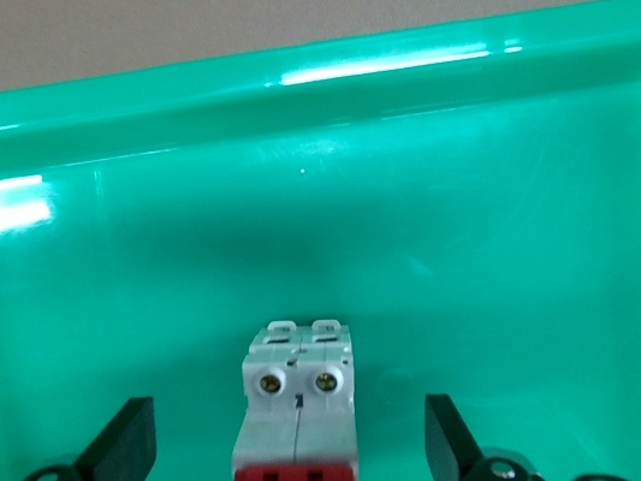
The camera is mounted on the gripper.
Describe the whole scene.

A glossy green plastic container fills most of the view, with bright light reflections on its surface and a plain greyish-brown surface beyond its rim. Near the bottom is a white two-pole circuit breaker with two screw terminals and a red part at the lower edge of the view. Black gripper fingers are visible on either side of it.

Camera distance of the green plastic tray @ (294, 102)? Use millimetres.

Approx. 164 mm

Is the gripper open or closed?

The gripper is open.

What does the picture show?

A white circuit breaker with a red part lies in a shiny green bin, between two black gripper fingers.

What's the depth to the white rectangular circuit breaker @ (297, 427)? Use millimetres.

Approx. 142 mm

